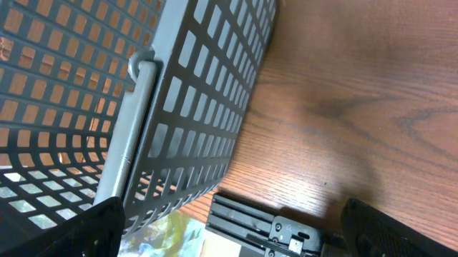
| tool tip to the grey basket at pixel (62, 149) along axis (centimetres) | 19.9 |
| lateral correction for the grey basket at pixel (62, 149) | left |
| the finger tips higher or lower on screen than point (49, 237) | higher |
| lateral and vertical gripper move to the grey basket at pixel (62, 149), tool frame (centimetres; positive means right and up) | -23.0, -9.2 |
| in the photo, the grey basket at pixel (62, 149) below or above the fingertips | above |
